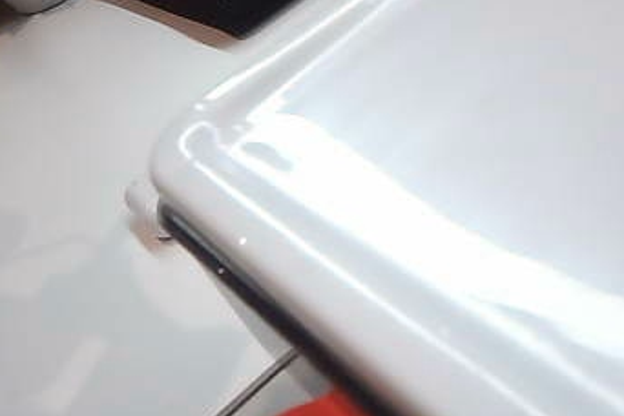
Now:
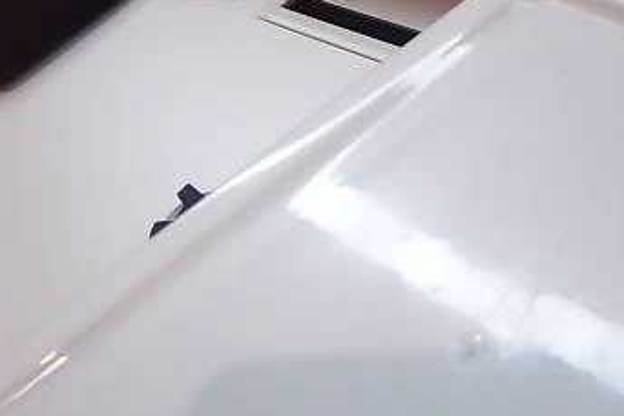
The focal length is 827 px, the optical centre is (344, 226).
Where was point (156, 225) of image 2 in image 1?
hidden
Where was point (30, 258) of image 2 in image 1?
hidden
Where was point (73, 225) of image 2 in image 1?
hidden
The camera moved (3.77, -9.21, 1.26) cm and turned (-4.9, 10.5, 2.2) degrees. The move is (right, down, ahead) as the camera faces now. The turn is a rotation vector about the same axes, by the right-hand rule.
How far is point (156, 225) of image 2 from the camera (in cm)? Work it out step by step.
In image 1: hidden, so can't triangulate
Depth by eye ≈ 41.2 cm
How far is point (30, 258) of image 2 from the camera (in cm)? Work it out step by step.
In image 1: hidden, so can't triangulate
Depth by eye ≈ 43.3 cm
